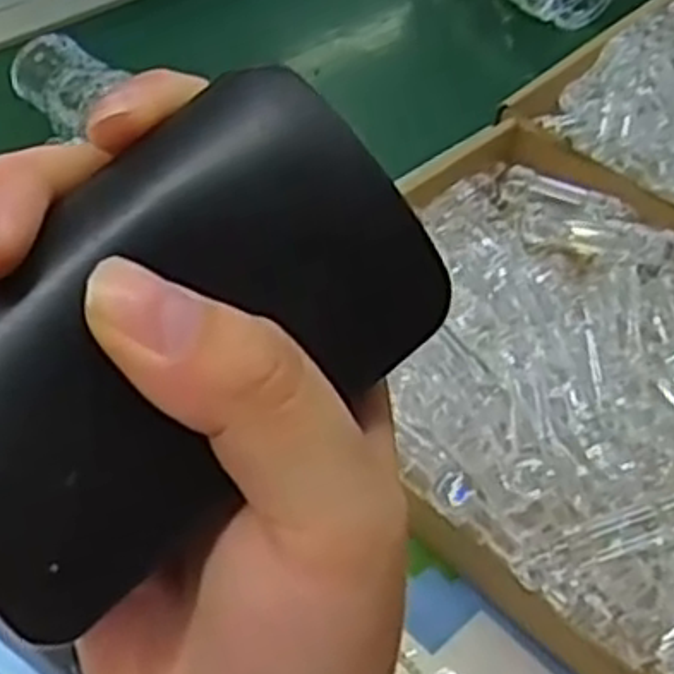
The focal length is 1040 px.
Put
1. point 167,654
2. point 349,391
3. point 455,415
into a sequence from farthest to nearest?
point 455,415, point 167,654, point 349,391

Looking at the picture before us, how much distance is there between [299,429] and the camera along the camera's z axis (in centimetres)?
15.4

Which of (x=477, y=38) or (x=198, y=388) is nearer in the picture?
(x=198, y=388)

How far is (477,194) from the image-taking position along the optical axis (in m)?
0.667

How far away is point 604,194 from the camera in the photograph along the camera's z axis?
0.669m

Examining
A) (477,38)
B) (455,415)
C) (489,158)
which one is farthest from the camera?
(477,38)

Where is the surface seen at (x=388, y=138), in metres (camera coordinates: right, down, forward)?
(0.047, -0.184, 0.965)

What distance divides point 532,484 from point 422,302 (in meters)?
0.335

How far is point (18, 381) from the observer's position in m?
0.151

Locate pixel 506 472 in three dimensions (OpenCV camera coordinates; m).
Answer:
(0.077, 0.062, 0.500)

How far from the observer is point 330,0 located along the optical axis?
3.297 feet

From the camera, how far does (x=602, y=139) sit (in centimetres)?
70.1

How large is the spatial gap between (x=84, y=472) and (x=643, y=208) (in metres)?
0.571

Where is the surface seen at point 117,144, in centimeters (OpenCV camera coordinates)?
(-3.5, -3.1, 16.4)

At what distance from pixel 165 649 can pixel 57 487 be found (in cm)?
5.1

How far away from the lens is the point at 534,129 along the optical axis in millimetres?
706

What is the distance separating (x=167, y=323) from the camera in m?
0.149

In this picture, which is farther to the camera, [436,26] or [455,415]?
[436,26]

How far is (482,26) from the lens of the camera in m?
0.978

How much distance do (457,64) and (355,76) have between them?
0.096 metres

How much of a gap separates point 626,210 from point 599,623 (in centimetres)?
28.3

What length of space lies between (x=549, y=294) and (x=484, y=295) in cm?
3.7

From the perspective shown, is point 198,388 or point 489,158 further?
point 489,158
